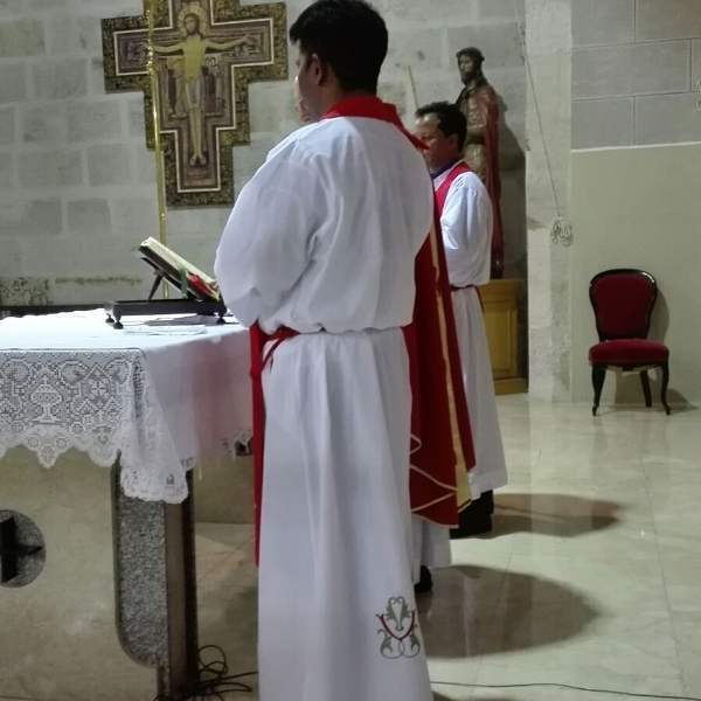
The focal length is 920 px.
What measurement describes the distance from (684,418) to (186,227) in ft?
14.7

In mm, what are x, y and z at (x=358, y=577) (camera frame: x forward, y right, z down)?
(1972, 16, 484)

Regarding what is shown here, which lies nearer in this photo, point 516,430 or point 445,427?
point 445,427

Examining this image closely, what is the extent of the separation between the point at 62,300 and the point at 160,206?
16.7 ft

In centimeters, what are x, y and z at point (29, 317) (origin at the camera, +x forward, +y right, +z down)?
(307, -106, -11)

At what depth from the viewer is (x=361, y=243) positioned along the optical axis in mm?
1916

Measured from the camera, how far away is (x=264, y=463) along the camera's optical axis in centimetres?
202

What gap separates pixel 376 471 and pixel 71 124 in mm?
7244

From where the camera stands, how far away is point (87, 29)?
8172mm

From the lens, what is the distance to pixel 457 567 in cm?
318

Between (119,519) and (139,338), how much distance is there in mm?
426

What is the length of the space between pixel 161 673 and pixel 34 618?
1.11ft

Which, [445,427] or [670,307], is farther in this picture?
[670,307]

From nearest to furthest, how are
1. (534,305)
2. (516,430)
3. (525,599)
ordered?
(525,599), (516,430), (534,305)

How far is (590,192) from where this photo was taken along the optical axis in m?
6.50

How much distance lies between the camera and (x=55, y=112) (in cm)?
832

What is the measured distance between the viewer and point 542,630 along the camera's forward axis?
2.63m

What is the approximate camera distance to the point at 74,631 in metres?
2.21

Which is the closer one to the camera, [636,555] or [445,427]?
[445,427]

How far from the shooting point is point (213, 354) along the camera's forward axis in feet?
7.48

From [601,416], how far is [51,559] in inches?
177

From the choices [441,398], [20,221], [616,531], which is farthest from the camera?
[20,221]

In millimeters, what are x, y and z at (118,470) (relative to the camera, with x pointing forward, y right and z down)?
(2145, -538, 278)
